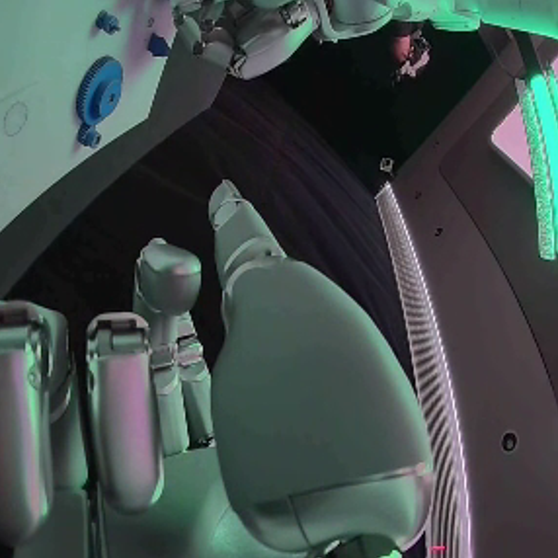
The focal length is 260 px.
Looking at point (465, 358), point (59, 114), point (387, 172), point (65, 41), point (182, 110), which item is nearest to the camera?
point (65, 41)

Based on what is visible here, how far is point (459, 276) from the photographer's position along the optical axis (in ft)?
5.20

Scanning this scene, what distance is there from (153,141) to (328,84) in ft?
7.84

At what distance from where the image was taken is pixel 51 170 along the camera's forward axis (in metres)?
0.19

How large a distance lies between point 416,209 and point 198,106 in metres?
2.18

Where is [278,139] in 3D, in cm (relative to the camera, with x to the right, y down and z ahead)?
(1.1, -77.4, 174.4)

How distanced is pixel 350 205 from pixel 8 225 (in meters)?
2.16

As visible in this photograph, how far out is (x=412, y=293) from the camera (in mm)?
1846

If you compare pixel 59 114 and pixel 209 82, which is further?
pixel 209 82

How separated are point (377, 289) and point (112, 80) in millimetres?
1721

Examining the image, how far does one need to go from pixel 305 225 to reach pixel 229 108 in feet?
2.44

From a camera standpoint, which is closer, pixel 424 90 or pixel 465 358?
pixel 465 358

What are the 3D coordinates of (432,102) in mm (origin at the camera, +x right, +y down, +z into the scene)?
(1673, -1479, 2373)

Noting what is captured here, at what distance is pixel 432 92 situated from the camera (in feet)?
7.64

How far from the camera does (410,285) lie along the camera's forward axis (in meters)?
1.89

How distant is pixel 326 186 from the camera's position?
1.94 m

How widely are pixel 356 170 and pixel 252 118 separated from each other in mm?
1548

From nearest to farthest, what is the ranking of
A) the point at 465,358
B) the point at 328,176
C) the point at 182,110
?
the point at 182,110
the point at 465,358
the point at 328,176

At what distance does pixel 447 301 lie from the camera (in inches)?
62.11

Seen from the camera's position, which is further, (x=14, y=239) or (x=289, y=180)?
(x=289, y=180)

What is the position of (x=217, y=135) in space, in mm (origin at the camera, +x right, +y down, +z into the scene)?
(-285, -568, 1196)

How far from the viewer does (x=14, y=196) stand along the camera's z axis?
0.487 feet

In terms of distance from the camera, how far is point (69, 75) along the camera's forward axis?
0.487 feet
